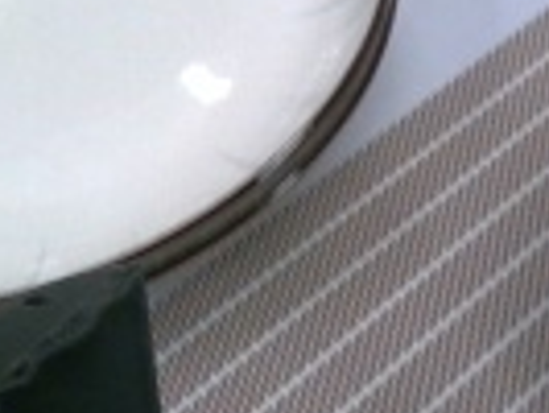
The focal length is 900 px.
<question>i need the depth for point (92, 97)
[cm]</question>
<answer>Approx. 24.3 cm</answer>
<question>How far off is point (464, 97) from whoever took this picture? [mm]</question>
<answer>Approx. 234 mm</answer>
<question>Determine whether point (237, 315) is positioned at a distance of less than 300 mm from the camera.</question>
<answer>Yep</answer>
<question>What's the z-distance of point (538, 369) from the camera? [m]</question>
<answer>Approx. 0.192 m</answer>
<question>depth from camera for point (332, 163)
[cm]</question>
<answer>Approx. 23.2 cm</answer>
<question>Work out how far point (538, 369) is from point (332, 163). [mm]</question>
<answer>Approx. 75 mm</answer>
